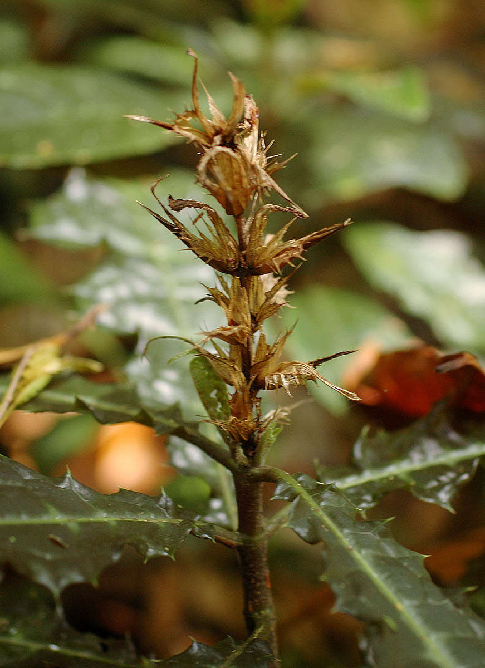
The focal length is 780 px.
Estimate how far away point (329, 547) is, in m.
0.202
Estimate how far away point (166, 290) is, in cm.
32.7
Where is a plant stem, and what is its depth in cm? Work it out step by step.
Location: (255, 561)
Opposite edges: (244, 477), (275, 664)
Span in pixels = √((275 − 244)² + (664 − 477)²) = 190 px
True span ≈ 5.4 cm
Distance = focal length × true span ÷ span in pixels = 780 × 5.4 ÷ 190 = 22.2 cm
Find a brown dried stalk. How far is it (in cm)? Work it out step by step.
Location: (241, 301)
Opposite edges: (190, 49), (274, 652)
Span in pixels = √((274 − 190)² + (652 − 49)²) = 609 px
True span ≈ 15.8 cm
Distance = focal length × true span ÷ span in pixels = 780 × 15.8 ÷ 609 = 20.2 cm
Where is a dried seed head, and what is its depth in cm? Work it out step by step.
Location: (228, 147)
Opposite edges: (187, 51), (303, 217)
Span in pixels = √((303 − 187)² + (217 − 51)²) = 203 px
True span ≈ 5.0 cm
Distance = focal length × true span ÷ span in pixels = 780 × 5.0 ÷ 203 = 19.2 cm
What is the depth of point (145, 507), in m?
0.217
